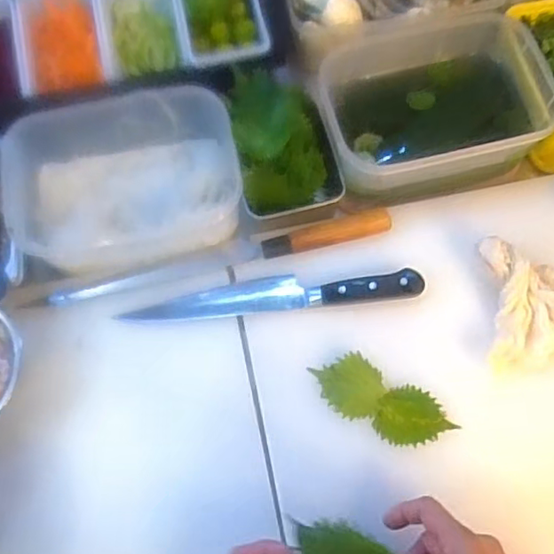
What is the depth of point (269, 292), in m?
0.597
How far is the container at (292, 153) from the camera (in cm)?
64.2
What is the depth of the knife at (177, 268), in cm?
62.2
